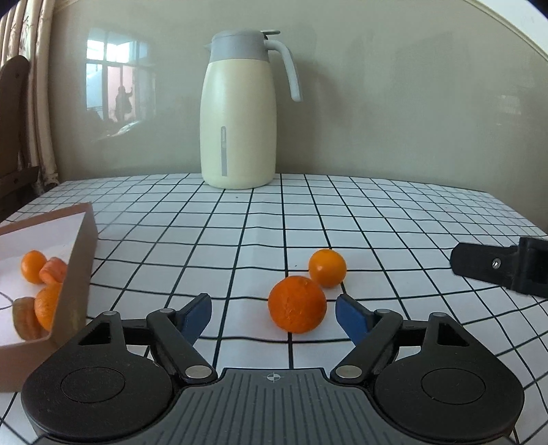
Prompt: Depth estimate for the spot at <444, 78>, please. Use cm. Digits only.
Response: 41.1

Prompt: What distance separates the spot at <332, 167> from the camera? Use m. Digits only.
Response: 0.527

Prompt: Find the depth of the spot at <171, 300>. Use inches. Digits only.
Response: 7.4

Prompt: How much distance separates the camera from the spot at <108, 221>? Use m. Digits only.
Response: 0.305

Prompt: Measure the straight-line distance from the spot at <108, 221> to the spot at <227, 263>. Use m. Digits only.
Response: 0.206

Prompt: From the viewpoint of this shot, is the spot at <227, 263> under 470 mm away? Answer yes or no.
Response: yes

